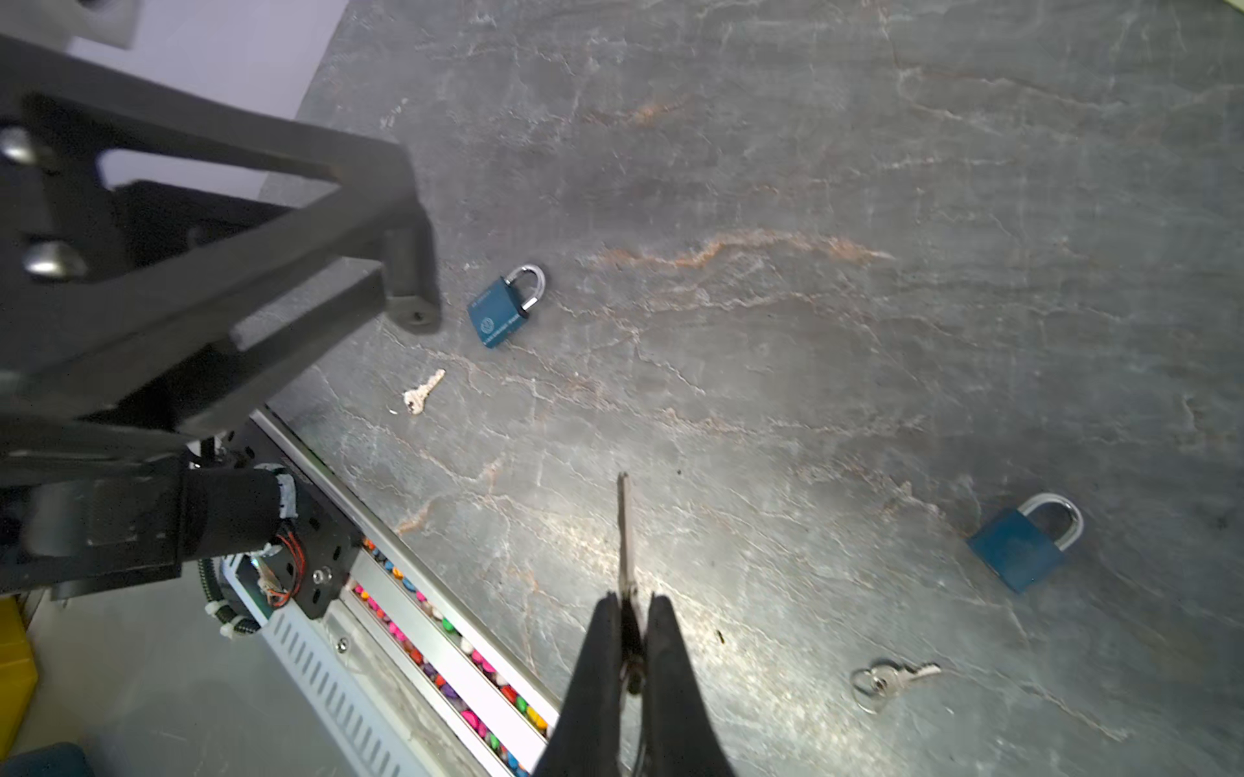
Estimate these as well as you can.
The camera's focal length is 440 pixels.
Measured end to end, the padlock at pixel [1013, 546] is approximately 1.8 inches.
